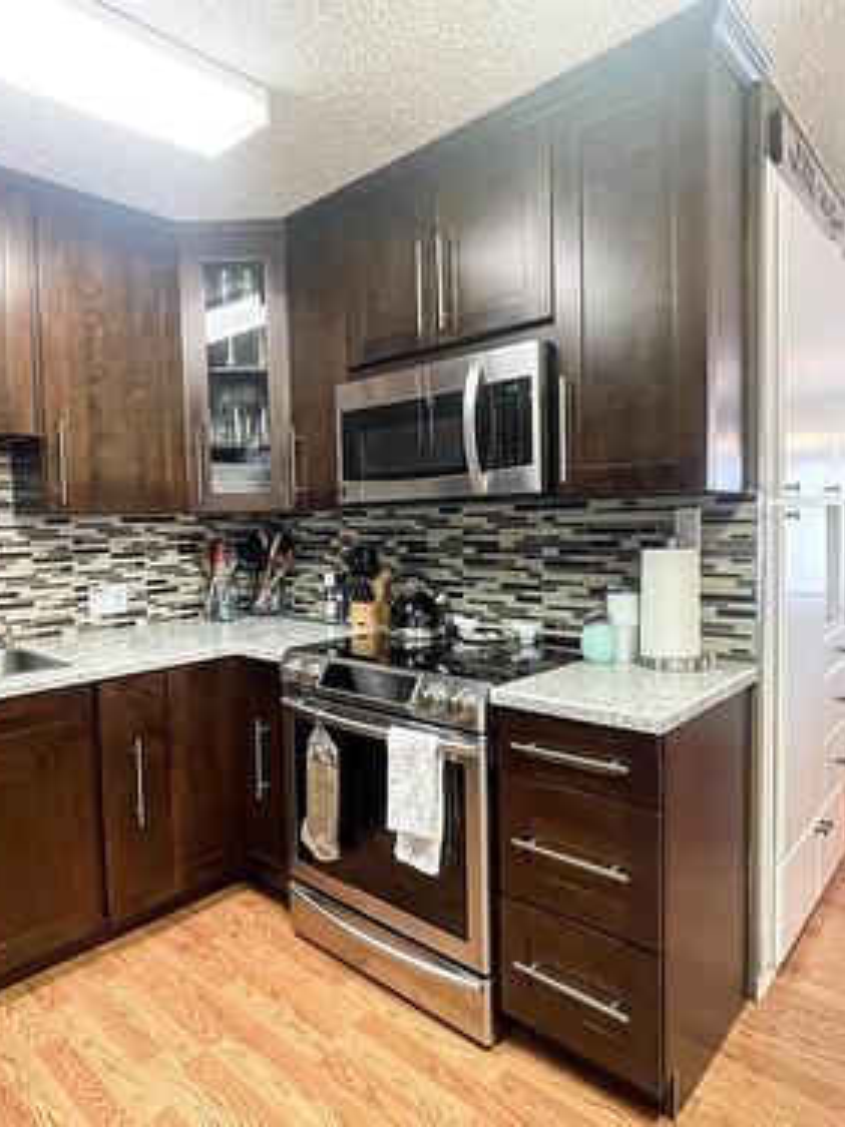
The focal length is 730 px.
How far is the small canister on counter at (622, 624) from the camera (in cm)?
199.6
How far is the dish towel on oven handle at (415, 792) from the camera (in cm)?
183.7
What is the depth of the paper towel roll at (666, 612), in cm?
184.5
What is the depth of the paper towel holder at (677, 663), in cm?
184.7
